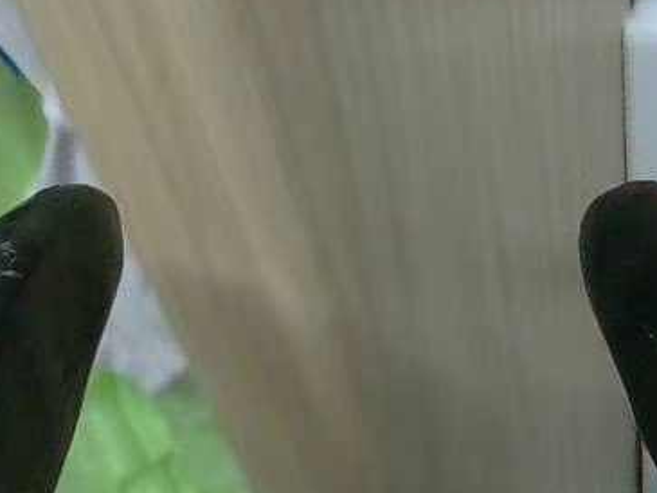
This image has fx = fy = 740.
Not the pixel distance, the real one: how far is the spot at (x=65, y=423) from the spot at (x=29, y=222)?
22 millimetres
Not the pixel distance, the real one: how far is the spot at (x=40, y=416) from the spot at (x=67, y=416)?
8 millimetres
Not the pixel distance, the real one: how far is the spot at (x=648, y=315) from the spot at (x=638, y=330)?
3 millimetres
What's the z-distance of the spot at (x=67, y=416) from the camera?
1) 271 millimetres
2) 149 millimetres
3) 82 millimetres
3)
Where along the depth axis is the spot at (x=65, y=423), counting from the camera?
1) 122 millimetres
2) 81 millimetres
2)
